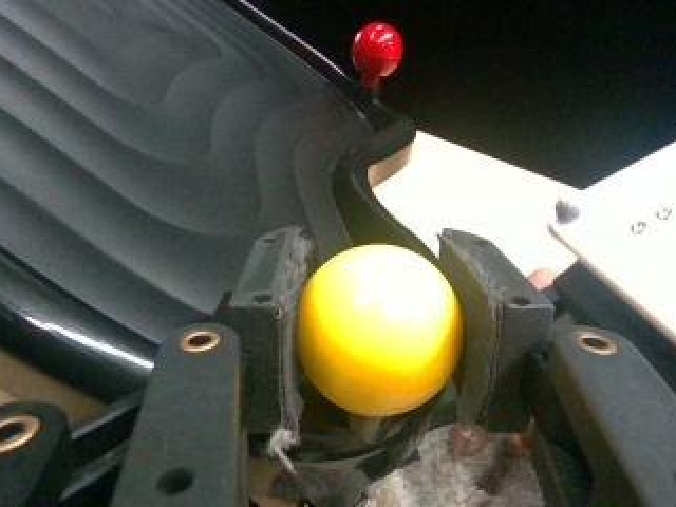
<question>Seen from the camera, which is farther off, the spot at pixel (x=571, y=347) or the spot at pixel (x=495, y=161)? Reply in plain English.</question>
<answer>The spot at pixel (x=495, y=161) lies farther out.</answer>
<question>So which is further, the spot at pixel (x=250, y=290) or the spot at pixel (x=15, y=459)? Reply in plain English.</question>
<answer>I think the spot at pixel (x=250, y=290).</answer>
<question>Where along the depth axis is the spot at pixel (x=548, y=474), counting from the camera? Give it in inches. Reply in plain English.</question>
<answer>Looks like 2.6 in.</answer>
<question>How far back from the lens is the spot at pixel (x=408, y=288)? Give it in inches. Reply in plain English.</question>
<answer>Looks like 3.5 in.</answer>
